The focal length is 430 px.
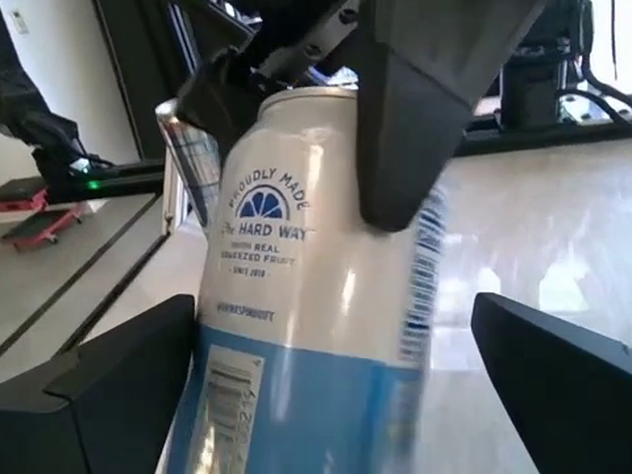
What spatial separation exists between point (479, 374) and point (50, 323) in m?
0.34

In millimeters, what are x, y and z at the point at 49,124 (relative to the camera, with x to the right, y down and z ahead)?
(-364, -154, 564)

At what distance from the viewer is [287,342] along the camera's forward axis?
0.283ft

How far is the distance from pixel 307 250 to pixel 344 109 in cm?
3.4

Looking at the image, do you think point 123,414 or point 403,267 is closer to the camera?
point 123,414

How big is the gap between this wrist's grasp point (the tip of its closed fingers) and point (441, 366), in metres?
0.16

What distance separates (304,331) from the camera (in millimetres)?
87

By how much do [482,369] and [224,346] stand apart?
186mm

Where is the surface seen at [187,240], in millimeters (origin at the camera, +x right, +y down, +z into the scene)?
(-132, 4, 433)

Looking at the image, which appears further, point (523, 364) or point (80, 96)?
point (80, 96)

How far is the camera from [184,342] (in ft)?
0.31

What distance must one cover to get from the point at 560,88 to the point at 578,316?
26.3cm

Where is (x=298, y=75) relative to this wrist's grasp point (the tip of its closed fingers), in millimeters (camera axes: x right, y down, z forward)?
(-13, -82, 59)

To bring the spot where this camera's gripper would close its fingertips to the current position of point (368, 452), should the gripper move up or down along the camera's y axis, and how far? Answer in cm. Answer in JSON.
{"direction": "down", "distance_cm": 2.5}

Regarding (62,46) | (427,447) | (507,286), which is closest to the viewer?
(427,447)

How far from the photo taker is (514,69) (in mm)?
413

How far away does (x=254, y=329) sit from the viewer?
8.9 centimetres

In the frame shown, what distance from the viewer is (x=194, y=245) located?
421 mm

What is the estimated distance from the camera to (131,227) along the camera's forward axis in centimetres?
49.1

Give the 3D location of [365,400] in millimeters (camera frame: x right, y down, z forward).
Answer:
(10, 34, 87)

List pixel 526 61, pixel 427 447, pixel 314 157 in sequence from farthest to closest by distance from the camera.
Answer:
pixel 526 61 > pixel 427 447 > pixel 314 157

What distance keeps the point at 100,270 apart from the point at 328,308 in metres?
0.40

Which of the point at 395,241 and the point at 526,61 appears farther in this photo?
the point at 526,61

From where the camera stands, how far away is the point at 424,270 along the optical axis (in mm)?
102

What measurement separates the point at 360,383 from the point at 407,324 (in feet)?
0.06

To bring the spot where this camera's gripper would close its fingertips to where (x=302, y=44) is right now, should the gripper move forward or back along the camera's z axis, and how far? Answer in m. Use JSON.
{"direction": "forward", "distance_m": 0.045}

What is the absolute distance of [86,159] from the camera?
0.61 meters
